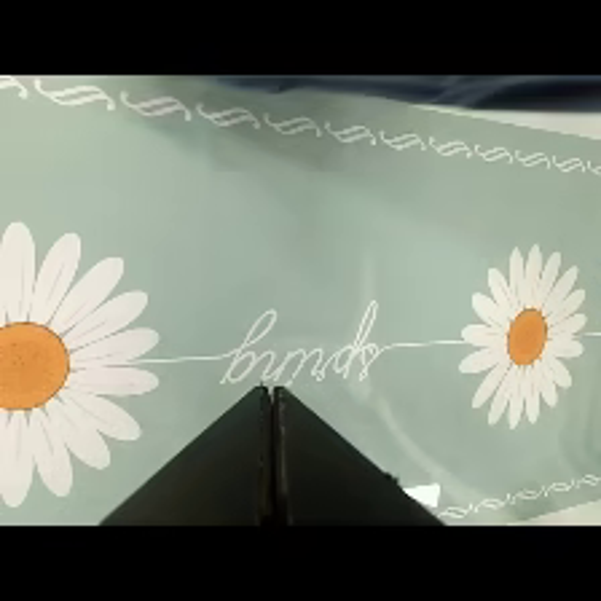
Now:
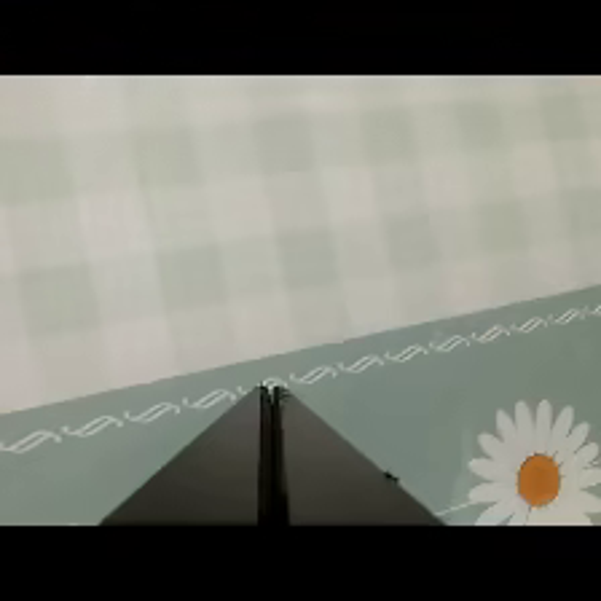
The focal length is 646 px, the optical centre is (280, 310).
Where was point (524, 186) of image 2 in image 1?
out of view
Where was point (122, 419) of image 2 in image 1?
[113, 96]
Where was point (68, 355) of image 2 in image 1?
out of view
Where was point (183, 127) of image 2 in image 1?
out of view
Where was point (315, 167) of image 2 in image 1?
out of view
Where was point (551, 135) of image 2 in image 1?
out of view
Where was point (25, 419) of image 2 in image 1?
out of view
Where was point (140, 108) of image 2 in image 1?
out of view
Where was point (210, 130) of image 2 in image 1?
out of view
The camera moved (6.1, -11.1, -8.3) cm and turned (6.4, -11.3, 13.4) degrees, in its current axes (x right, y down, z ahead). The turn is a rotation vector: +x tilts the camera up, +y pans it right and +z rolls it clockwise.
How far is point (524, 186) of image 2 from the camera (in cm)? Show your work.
Match in image 1: out of view, so can't triangulate
Estimated depth ≈ 47.6 cm
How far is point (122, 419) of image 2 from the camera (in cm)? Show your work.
Match in image 1: (113, 96)
Lens distortion: small
Without the rotation = (113, 96) rotated by (-6.4, 11.3, -13.4) degrees = (212, 206)
Disparity in y = 206 − 419 = -213 px
Pixels from centre = 206 − 310 = -104 px
Depth = (focal length × move down − pixels from centre × move ahead) / disparity = (646 × (-11.1) − (-104) × (-8.3)) / (-213) = (-7170.6 − 863.2) / (-213) = -8033.8 / (-213) = 37.7 cm
